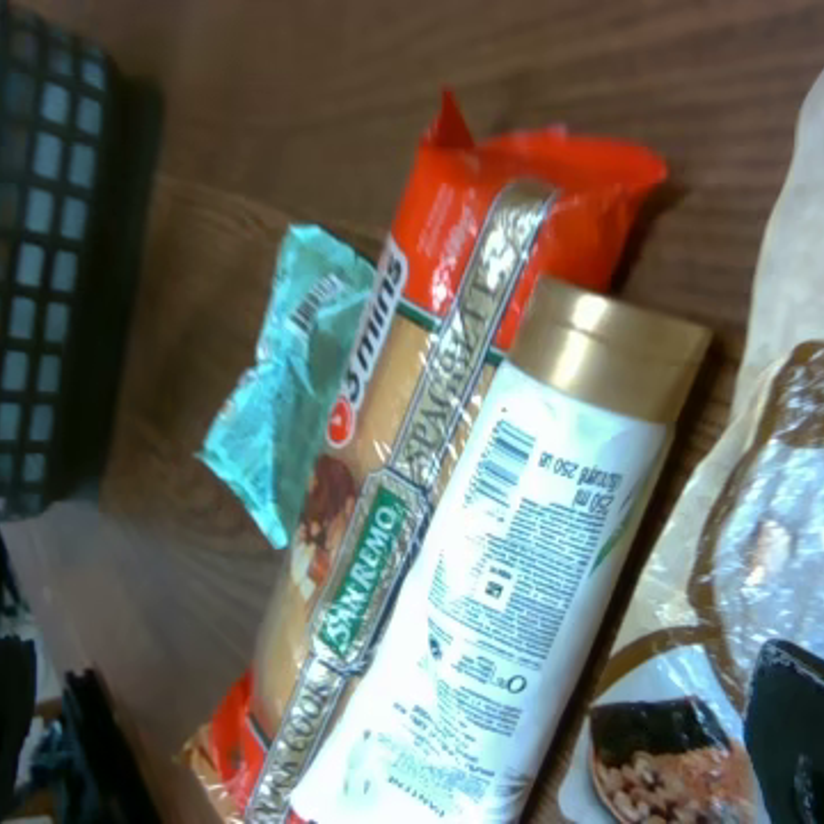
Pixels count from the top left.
Query: Should the gripper move to the right or to the left in order to line up with the green packet?
Result: left
Query: so is the snack pack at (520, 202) within 0.09 meters of the fingertips in a straight line or what?
Result: Nope
Query: Is the green packet closer to the camera than the snack pack? Answer closer if so, farther if not.
Result: farther
Query: If the robot picked up the green packet and carried it over to the snack pack, would it move up or down in the image?
Result: up
